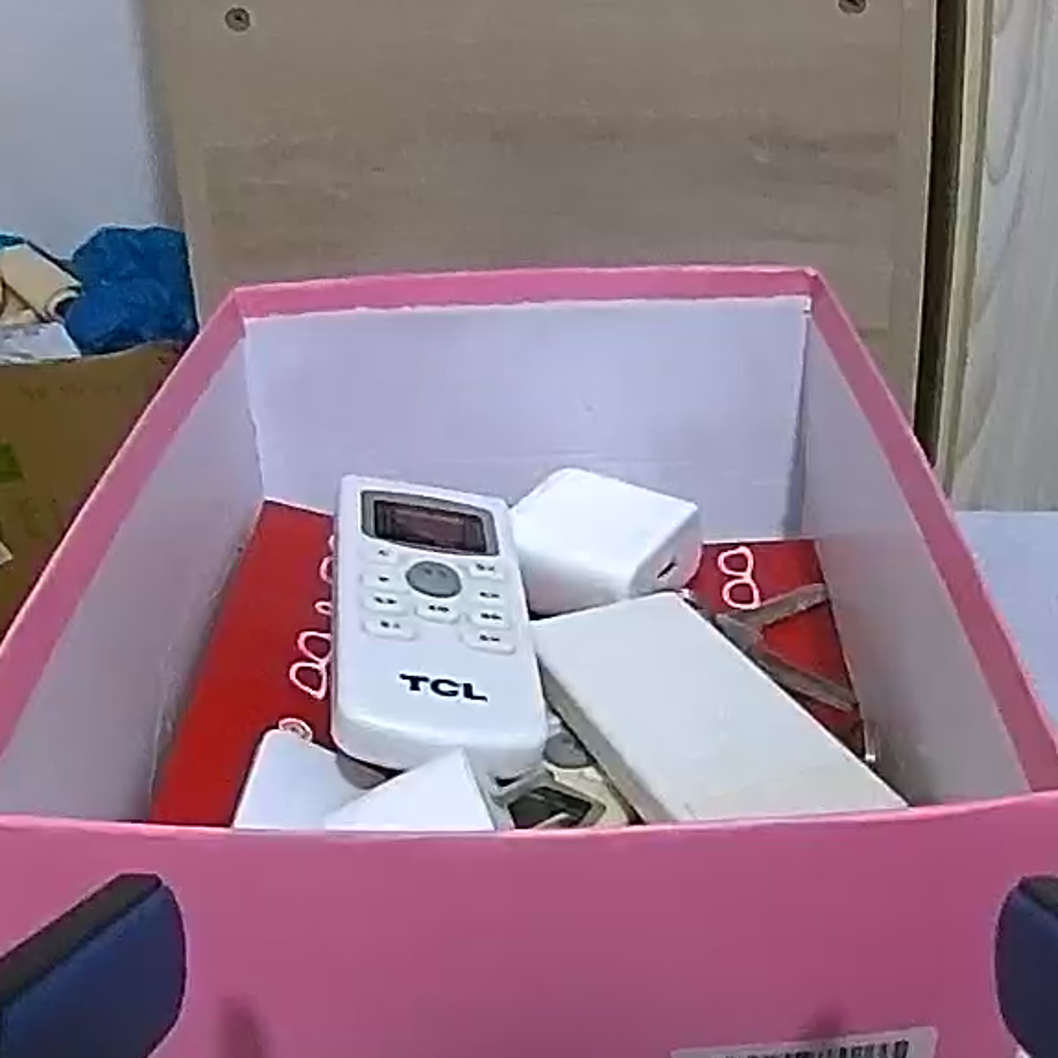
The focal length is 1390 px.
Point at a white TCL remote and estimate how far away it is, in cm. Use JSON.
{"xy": [425, 621], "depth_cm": 37.2}
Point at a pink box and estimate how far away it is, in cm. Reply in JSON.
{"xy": [488, 1003], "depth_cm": 22.9}
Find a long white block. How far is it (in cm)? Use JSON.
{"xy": [709, 719], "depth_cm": 35.8}
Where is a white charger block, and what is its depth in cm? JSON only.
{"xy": [604, 541], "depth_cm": 44.1}
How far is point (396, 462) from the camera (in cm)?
48.5
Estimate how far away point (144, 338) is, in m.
1.01
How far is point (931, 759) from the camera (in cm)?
31.0
